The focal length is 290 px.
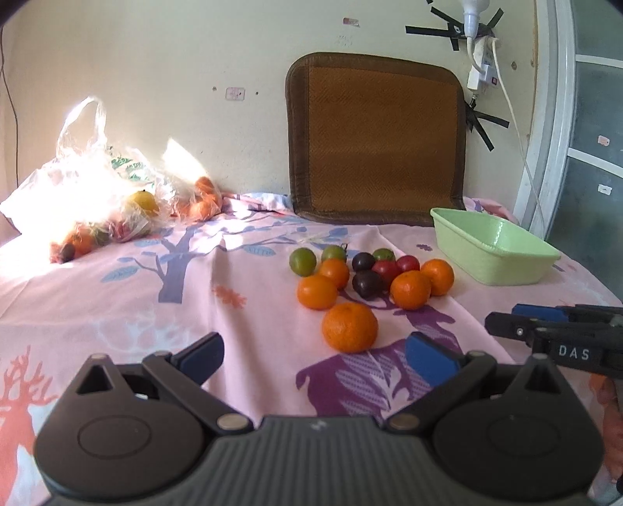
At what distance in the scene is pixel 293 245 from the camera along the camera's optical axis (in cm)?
36.8

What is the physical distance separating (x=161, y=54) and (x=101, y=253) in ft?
1.19

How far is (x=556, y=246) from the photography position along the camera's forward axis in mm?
579

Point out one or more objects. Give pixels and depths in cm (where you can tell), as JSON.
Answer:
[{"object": "empty light green tub", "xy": [493, 245]}, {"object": "power strip", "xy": [483, 66], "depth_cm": 42.0}, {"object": "brown woven mat", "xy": [376, 144], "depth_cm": 51.3}]

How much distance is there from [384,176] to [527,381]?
0.53m

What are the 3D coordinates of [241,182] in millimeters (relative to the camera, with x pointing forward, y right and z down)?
(515, -144, -160)

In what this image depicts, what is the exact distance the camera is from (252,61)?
405mm

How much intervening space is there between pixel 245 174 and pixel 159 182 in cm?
18.5

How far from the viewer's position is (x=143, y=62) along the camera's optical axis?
349 millimetres

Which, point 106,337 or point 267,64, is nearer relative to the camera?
point 106,337

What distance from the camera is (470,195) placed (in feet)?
2.09

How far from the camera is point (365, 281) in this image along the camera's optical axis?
0.27 metres

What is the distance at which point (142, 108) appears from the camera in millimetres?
394

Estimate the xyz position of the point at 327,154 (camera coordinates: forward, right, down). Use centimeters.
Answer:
(50.9, 1.5, -20.8)

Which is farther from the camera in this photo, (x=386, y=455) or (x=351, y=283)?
(x=351, y=283)

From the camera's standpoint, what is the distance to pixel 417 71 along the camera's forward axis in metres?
0.45

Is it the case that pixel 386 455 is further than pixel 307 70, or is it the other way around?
pixel 307 70
